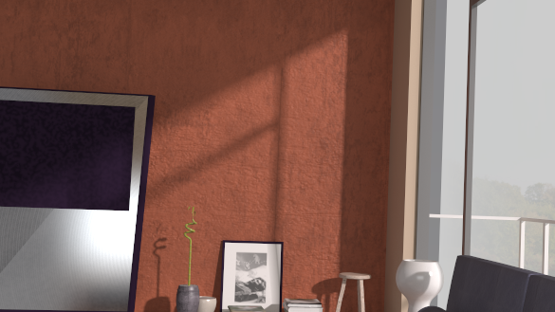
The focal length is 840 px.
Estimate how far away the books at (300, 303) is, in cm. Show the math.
Edge pixels: (283, 303), (320, 302)
Real size ≈ 27.0 cm
Size in the image = √((320 - 283)² + (303 - 302)²) = 37 px
Depth = focal length × real size / size in the image = 840 × 27.0 / 37 = 613.0 cm
